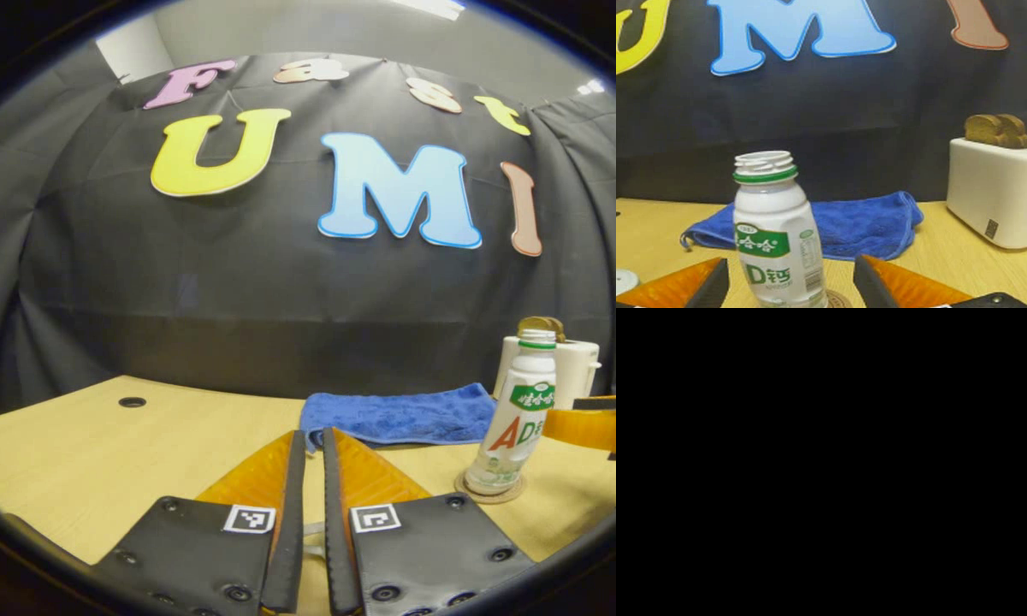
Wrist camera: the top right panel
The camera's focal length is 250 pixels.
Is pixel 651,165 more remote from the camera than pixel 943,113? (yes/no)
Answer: yes
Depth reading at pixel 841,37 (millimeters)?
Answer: The depth is 425 mm.
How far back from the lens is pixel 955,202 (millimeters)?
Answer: I'd say 410 mm.
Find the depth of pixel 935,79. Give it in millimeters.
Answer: 430 mm, roughly.
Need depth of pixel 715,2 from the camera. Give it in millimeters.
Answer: Estimated at 415 mm.
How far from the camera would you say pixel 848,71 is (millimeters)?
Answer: Pixel 848,71 sits about 446 mm away.
